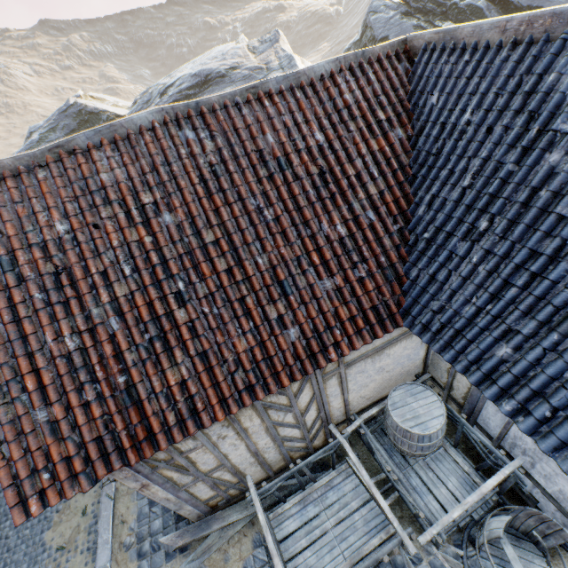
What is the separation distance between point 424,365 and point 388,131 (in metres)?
4.32

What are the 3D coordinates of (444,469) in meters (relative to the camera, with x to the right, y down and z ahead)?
(2.86, 3.32, 5.08)

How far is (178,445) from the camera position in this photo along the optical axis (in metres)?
3.89

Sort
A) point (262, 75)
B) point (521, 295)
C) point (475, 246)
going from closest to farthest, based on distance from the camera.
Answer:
point (521, 295), point (475, 246), point (262, 75)

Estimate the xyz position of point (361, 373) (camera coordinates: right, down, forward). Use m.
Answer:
(1.31, 1.51, 4.80)

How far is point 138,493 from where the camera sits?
19.5 feet

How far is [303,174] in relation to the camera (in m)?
4.37

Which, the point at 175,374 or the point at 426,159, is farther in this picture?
the point at 426,159

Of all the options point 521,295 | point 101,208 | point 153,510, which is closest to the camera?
point 521,295

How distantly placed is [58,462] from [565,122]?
6.83m

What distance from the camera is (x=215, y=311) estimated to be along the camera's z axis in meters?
3.88

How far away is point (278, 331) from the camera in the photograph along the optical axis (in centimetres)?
388

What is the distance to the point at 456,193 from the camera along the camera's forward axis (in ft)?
12.7

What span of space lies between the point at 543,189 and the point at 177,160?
180 inches

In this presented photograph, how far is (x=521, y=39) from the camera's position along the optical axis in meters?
3.51

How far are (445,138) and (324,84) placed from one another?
2120 mm

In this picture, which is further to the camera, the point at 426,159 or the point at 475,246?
the point at 426,159

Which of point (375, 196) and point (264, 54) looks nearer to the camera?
point (375, 196)

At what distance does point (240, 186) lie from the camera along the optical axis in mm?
4152

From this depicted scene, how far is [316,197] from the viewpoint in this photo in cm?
434

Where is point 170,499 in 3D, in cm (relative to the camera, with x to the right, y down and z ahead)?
(-181, 344, 454)

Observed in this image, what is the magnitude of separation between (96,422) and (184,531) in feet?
11.1

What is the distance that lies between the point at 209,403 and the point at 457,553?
4.52 metres
